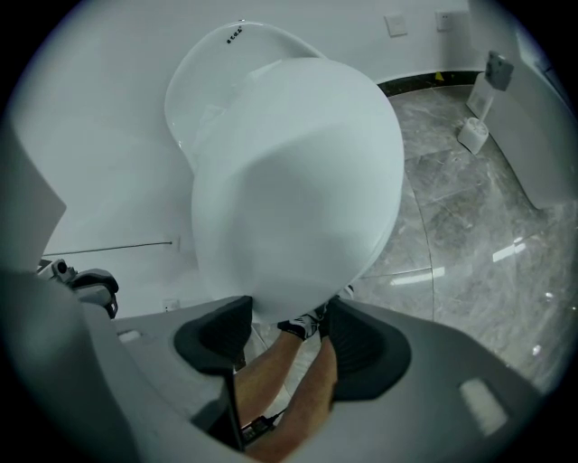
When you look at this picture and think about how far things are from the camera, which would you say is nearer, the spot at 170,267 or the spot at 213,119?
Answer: That would be the spot at 213,119.
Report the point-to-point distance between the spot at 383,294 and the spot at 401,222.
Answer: It's about 258 mm.
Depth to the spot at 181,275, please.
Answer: Looks like 614 mm.
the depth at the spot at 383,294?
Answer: 400 mm from the camera.
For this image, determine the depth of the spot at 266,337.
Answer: The camera is 645 mm from the spot at 266,337.
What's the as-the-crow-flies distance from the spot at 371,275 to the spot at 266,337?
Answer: Around 642 mm, point to point.
